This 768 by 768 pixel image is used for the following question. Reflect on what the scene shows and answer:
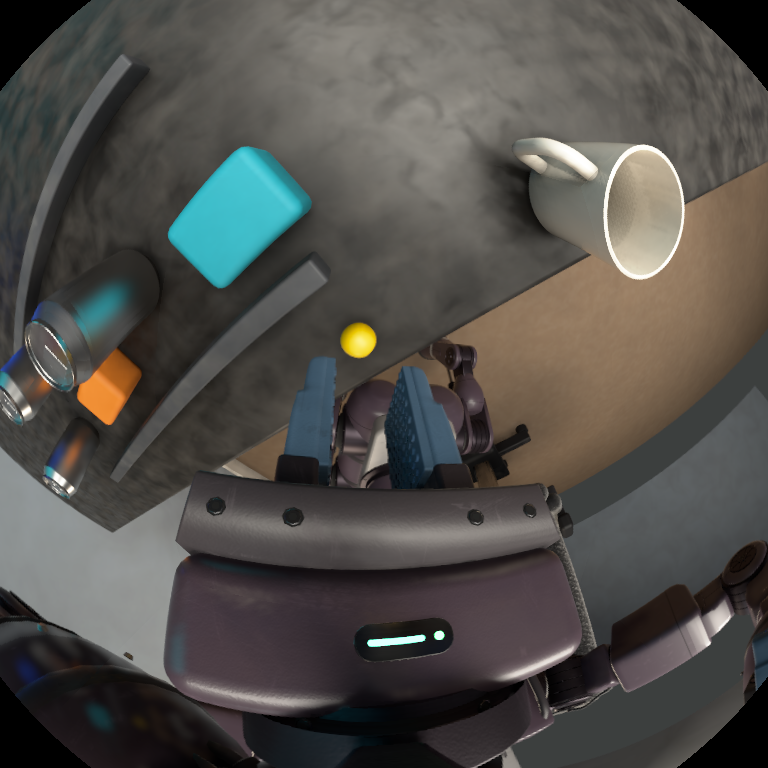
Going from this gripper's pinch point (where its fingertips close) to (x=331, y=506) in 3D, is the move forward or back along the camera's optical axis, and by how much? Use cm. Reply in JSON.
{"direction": "back", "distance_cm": 7.1}

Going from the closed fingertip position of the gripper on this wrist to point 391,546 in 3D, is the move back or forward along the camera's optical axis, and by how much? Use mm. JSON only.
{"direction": "back", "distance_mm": 75}

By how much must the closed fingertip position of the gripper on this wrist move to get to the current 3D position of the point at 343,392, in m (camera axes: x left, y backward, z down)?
(0.031, -0.162, 0.004)

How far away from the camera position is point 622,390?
149.1 cm

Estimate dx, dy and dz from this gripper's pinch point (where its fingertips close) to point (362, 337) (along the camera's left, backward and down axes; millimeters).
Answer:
(7, -96, -41)

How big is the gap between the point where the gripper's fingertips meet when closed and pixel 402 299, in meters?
0.128

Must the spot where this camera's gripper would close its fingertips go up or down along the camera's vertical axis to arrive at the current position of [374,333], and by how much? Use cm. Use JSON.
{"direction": "up", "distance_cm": 4.6}

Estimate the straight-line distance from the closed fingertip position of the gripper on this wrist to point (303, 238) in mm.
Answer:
137

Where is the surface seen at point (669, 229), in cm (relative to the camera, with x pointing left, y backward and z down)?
(-20.3, -11.3, -11.0)

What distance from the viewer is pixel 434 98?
128 mm

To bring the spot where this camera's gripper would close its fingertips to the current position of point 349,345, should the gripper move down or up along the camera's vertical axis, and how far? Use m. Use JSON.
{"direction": "up", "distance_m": 0.035}

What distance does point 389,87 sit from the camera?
0.400ft

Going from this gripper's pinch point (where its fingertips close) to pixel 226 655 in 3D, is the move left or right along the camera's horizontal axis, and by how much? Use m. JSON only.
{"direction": "left", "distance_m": 0.018}

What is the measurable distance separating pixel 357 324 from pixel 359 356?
2.6cm

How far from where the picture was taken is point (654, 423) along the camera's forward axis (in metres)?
1.873

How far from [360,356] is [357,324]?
2.6 centimetres

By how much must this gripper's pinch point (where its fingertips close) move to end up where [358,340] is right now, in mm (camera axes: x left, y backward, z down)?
(10, -96, -39)

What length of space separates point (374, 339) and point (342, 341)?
0.026m

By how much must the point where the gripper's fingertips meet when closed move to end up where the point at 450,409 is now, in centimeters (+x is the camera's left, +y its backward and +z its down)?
(-16.5, -53.4, 5.5)

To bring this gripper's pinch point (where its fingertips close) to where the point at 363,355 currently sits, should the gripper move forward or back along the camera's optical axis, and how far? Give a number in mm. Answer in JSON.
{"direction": "forward", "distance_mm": 104}
